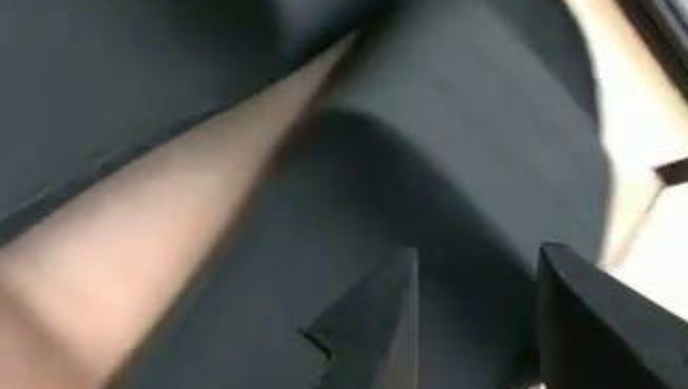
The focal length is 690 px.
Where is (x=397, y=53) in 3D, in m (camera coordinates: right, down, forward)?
(0.014, -0.035, 0.166)

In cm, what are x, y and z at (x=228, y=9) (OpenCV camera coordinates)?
(-2.7, -4.5, 16.4)

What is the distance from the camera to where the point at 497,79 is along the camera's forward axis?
182 millimetres

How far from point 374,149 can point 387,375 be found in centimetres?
10.2

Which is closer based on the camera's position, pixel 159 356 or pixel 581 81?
pixel 159 356

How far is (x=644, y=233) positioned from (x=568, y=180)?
150mm

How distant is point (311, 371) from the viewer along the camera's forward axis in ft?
0.218

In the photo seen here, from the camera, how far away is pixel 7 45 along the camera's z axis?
6.16 inches

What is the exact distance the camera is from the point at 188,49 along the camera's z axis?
17.2 centimetres

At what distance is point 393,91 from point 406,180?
0.073 feet

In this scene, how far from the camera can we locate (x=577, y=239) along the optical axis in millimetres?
180

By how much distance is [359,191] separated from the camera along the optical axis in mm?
177

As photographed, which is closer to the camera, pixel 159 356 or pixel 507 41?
pixel 159 356

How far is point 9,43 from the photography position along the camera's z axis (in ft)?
0.514

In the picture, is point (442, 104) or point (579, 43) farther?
point (579, 43)

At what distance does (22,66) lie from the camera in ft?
0.514
